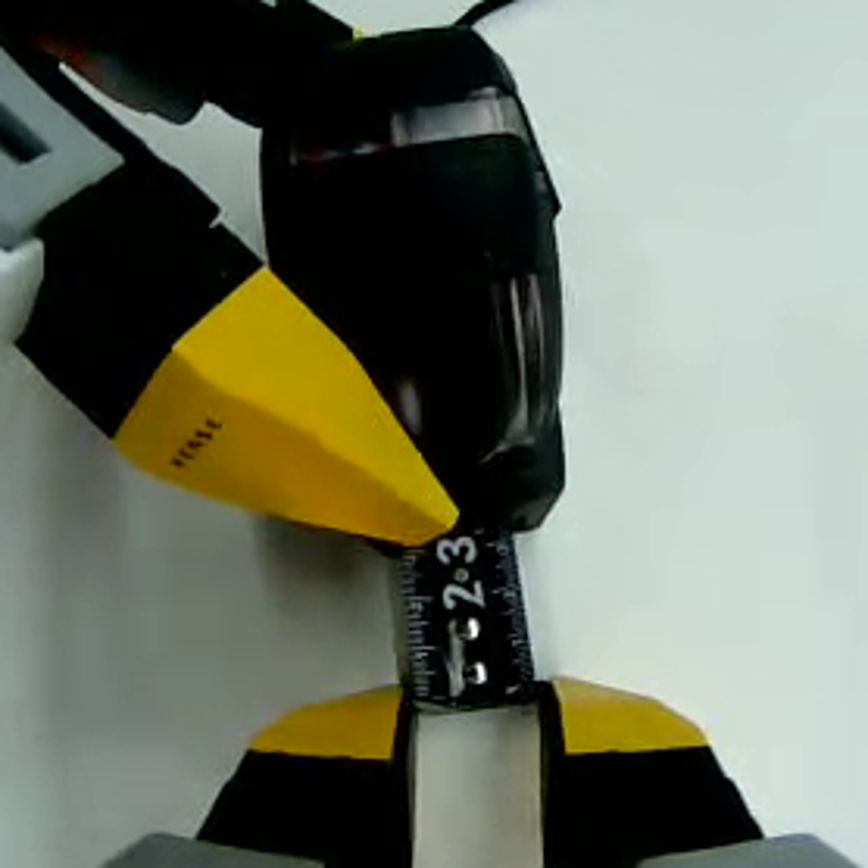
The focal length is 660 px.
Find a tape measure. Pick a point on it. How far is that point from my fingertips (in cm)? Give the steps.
Where the fingertips would meet: pixel (499, 679), depth ~ 12.5 cm
Tape measure: pixel (466, 657), depth ~ 11.5 cm
Forward = object depth - fingertip depth = 11.5 - 12.5 = -1.0 cm
Right of the fingertips ~ -0.6 cm
Down from the fingertips ~ -1.0 cm
Distance = sqrt(forward**2 + right**2 + down**2) = sqrt((-1.0)**2 + (-0.6)**2 + (-1.0)**2) = 1.5 cm
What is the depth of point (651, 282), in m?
0.176
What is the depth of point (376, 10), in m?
0.258
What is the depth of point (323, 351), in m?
0.084
